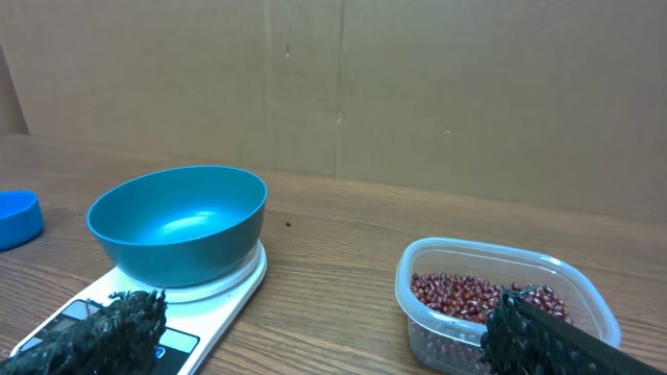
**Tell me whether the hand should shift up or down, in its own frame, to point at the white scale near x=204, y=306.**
down

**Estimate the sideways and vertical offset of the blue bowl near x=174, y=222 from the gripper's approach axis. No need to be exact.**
left 0.19 metres, down 0.13 metres

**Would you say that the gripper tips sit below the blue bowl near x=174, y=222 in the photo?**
yes

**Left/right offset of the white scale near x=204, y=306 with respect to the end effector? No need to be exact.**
left 0.12 metres

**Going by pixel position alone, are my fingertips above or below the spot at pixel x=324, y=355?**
above

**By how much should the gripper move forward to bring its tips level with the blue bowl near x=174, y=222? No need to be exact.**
0.27 metres

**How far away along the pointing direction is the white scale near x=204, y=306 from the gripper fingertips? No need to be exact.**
0.16 metres

